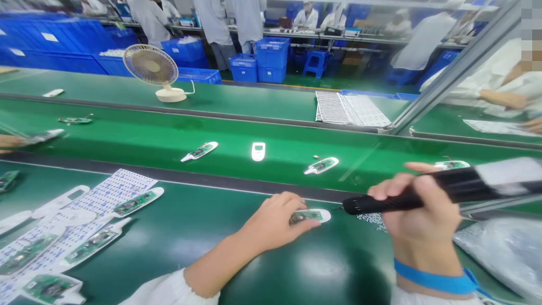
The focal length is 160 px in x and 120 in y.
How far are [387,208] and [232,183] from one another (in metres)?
0.308

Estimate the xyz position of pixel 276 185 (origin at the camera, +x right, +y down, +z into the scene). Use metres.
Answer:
(0.013, 0.109, 0.387)

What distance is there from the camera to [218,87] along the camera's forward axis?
6.605ft

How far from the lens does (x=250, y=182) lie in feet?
1.274

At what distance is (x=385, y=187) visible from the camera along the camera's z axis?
19.7 centimetres

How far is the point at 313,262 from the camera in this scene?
53.0 centimetres

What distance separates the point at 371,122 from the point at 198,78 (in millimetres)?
2062

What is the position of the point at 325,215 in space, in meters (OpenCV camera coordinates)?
(0.111, 0.170, 0.310)

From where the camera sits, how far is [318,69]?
3.169 metres

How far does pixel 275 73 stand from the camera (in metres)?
2.882

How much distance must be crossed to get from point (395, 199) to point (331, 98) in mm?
692

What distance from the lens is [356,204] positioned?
231 millimetres

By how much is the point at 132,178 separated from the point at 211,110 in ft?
1.639

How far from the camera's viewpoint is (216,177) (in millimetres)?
401

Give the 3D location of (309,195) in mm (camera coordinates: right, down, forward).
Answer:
(97, 144, 393)

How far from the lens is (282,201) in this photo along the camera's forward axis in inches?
11.07
